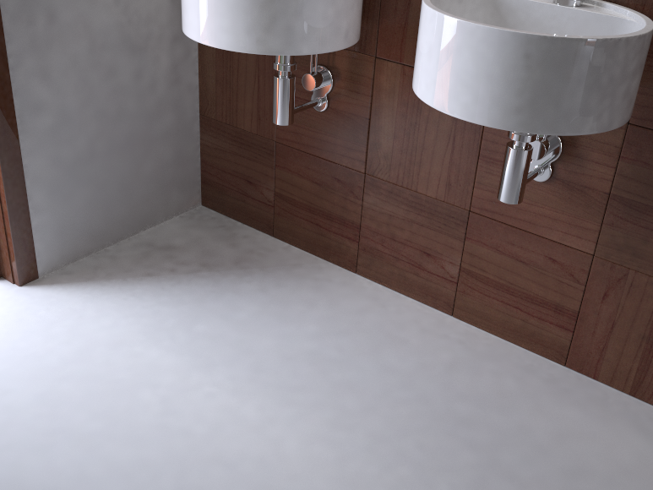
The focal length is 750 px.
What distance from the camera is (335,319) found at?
77.3 inches

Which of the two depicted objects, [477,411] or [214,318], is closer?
[477,411]

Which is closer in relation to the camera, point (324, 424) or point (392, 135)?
point (324, 424)

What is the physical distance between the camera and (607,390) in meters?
1.77

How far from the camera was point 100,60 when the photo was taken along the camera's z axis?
1960mm

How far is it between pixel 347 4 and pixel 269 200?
80 cm

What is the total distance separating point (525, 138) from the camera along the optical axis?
1.49m

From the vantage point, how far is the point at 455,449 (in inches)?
62.3

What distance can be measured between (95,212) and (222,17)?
818 mm

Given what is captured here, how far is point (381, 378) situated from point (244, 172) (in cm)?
84

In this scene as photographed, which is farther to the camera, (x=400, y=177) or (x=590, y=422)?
(x=400, y=177)

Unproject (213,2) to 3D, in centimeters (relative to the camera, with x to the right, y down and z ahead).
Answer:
(-24, -50, 155)

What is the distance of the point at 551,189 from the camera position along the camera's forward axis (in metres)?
1.69

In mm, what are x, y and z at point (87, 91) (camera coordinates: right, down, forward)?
(-627, -402, 1964)

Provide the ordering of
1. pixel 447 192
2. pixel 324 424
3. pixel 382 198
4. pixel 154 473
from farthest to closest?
1. pixel 382 198
2. pixel 447 192
3. pixel 324 424
4. pixel 154 473

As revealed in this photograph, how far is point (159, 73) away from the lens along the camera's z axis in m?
2.13

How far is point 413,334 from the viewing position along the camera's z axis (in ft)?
6.32

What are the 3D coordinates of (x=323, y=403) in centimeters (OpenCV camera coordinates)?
(-1, 35, 168)

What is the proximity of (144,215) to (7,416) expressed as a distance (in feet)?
2.74

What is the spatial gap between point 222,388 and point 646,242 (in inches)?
38.8

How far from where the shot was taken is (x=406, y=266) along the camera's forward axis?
2.03 m

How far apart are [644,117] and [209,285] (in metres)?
1.18

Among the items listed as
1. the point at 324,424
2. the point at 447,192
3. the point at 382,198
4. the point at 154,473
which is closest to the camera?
the point at 154,473
